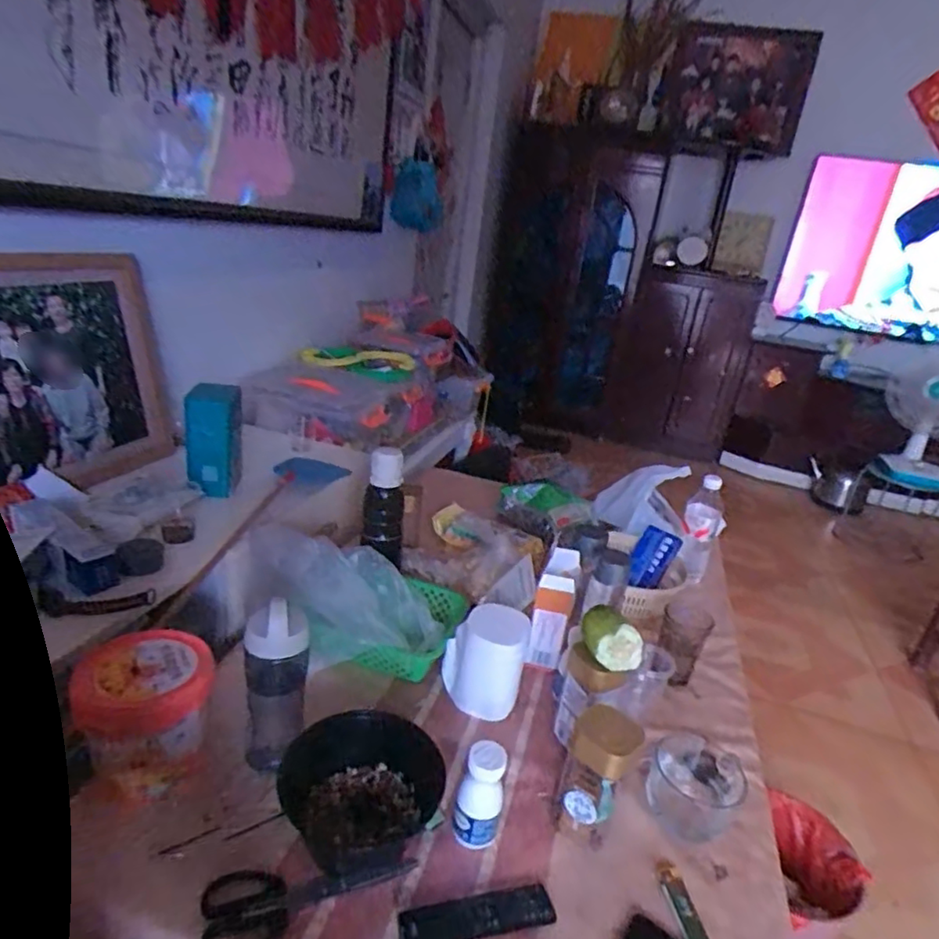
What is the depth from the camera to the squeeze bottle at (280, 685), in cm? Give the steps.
Edge pixels: (274, 598), (274, 771)
Real size across the view ≈ 19.5 cm
Size in pixels = 771 - 598 = 173 px
Focal length ≈ 610 px
Distance from the camera = focal length · real size / size in pixels = 610 · 19.5 / 173 = 68.8 cm
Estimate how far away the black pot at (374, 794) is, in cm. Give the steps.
Edge pixels: (276, 792), (444, 792)
Real size across the view ≈ 18.7 cm
Size in pixels = 444 - 276 = 168 px
Distance from the camera = focal length · real size / size in pixels = 610 · 18.7 / 168 = 67.9 cm
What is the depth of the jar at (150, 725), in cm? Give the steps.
Edge pixels: (141, 631), (141, 799)
Real size across the view ≈ 18.7 cm
Size in pixels = 799 - 631 = 168 px
Distance from the camera = focal length · real size / size in pixels = 610 · 18.7 / 168 = 67.9 cm
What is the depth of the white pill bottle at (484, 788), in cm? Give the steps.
Edge pixels: (492, 740), (469, 849)
Real size across the view ≈ 11.9 cm
Size in pixels = √((492 - 469)² + (849 - 740)²) = 111 px
Distance from the camera = focal length · real size / size in pixels = 610 · 11.9 / 111 = 65.4 cm
